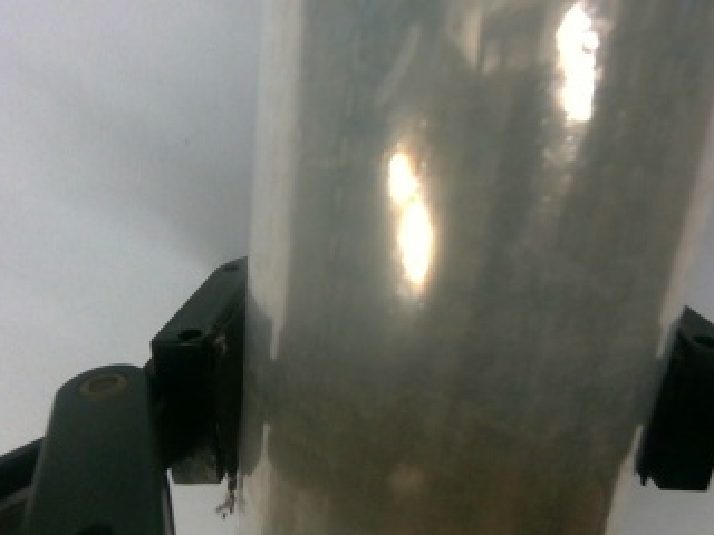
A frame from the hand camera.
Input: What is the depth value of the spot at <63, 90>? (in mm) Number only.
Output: 98
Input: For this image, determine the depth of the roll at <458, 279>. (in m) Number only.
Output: 0.056
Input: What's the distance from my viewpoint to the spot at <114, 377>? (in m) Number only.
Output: 0.068
